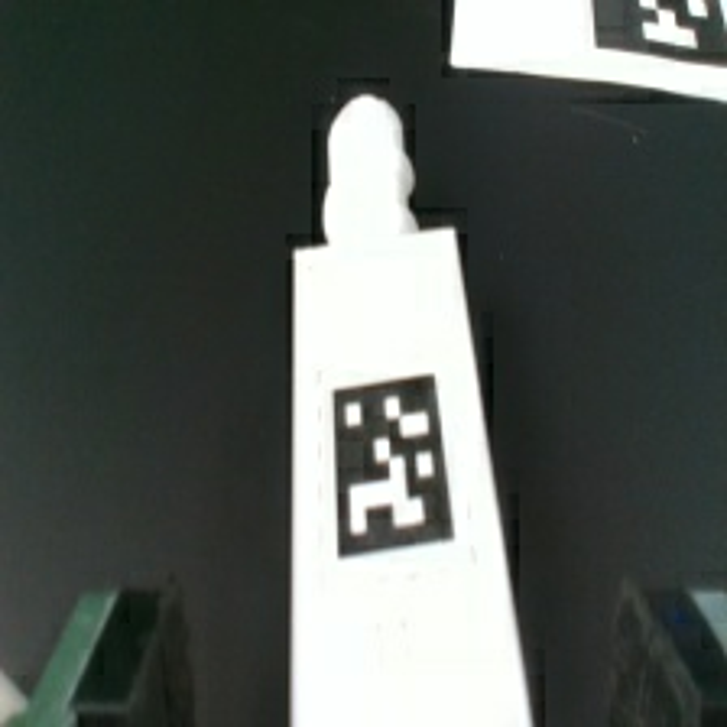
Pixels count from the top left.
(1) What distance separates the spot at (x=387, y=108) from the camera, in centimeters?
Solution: 13.2 cm
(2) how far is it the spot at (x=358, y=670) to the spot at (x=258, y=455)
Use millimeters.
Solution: 61 mm
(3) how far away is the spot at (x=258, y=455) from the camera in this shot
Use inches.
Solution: 5.2 in
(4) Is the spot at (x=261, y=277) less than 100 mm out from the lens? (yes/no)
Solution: no
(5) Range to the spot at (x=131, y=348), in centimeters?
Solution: 14.7 cm
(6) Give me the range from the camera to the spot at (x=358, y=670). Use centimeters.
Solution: 7.9 cm
